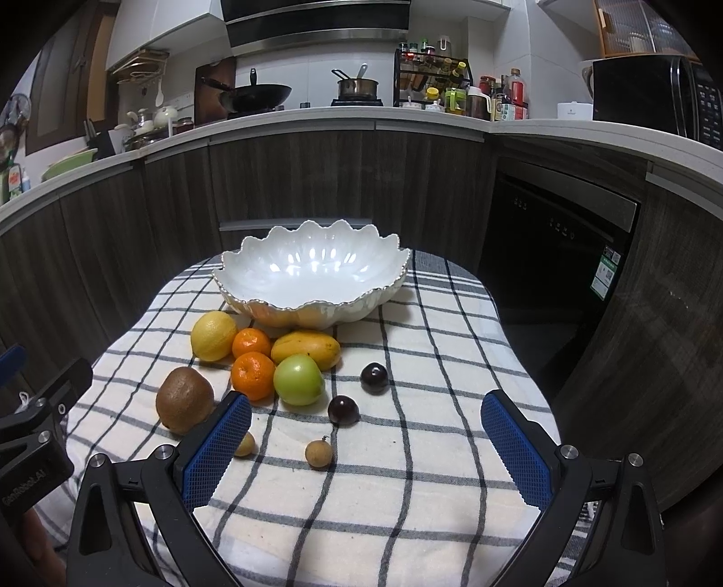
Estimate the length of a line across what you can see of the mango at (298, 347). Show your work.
True span ≈ 7.6 cm
Opposite edges: (273, 344), (341, 354)
Apparent span = √((341 - 273)² + (354 - 344)²) = 69 px
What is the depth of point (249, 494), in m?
0.172
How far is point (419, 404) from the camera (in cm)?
25.9
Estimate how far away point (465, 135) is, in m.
0.726
